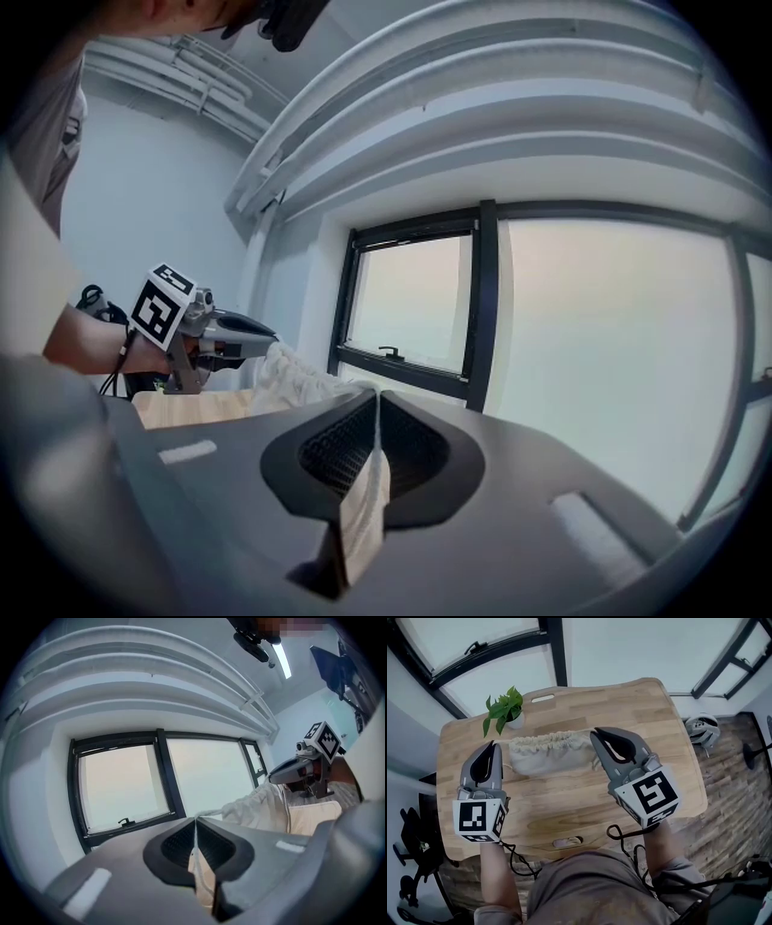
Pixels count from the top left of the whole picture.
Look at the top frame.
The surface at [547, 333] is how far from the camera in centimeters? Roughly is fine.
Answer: About 61 centimetres from the camera.
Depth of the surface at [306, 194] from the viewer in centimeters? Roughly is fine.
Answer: It's roughly 121 centimetres from the lens.
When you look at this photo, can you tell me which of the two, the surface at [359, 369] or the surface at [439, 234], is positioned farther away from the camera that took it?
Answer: That would be the surface at [359, 369].
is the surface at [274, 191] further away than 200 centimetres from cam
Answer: No.
